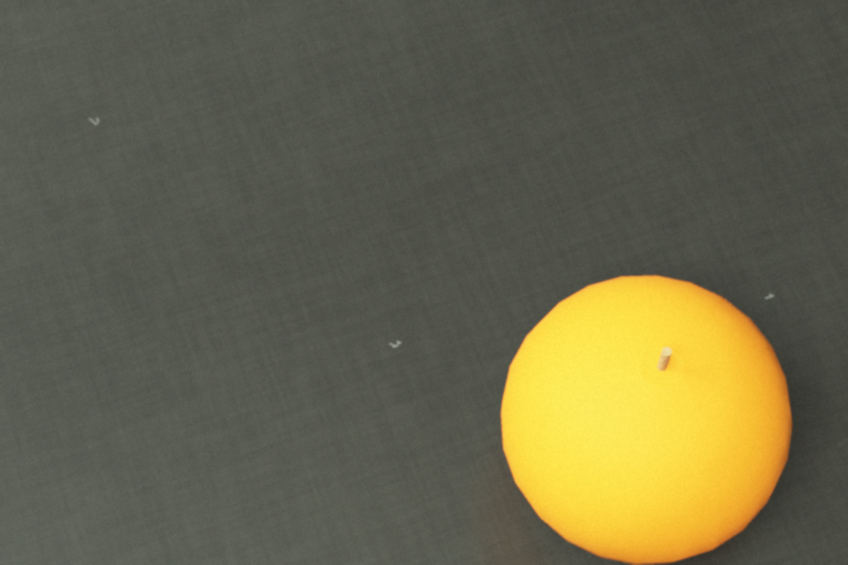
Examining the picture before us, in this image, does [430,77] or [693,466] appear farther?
[430,77]

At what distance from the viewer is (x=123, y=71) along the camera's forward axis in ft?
2.029

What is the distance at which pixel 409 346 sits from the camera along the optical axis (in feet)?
1.895

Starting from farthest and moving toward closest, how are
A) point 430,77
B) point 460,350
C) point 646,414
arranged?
1. point 430,77
2. point 460,350
3. point 646,414

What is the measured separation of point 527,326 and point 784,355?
0.078m

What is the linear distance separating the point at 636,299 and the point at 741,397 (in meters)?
0.038

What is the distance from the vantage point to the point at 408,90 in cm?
61.7

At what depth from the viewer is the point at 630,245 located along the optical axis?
0.594m

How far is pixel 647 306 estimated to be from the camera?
1.664 feet

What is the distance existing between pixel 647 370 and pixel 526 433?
0.038 meters

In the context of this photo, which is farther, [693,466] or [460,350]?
[460,350]

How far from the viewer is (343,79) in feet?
2.028

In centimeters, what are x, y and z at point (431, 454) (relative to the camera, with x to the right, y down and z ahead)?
(0.2, 5.1, 56.3)

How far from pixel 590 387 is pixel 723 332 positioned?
0.040 metres

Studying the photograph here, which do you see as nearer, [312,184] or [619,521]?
[619,521]

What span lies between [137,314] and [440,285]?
0.093m

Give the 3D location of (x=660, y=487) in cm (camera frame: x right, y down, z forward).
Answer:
(6.1, 5.3, 49.3)

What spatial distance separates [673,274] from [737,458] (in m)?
0.105

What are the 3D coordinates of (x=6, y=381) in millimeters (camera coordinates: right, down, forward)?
(-125, 30, 571)

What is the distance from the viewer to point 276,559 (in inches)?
21.58

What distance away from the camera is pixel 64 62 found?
0.620m

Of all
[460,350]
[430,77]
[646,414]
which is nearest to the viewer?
[646,414]

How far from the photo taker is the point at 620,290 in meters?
0.515
